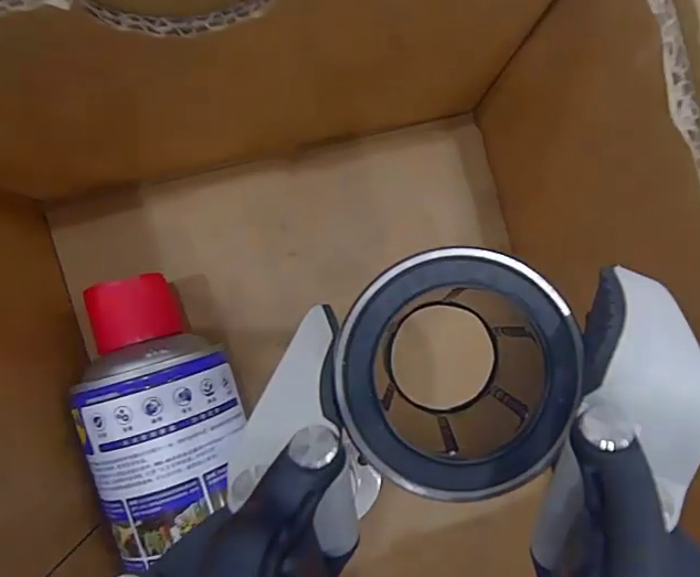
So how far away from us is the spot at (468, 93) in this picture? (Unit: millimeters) 245 millimetres
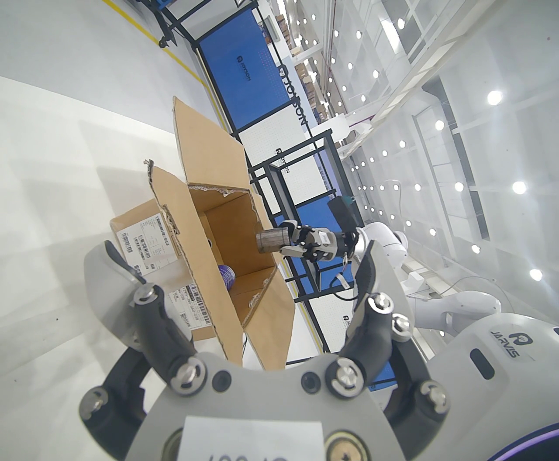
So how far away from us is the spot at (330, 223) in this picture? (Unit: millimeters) 3211 millimetres
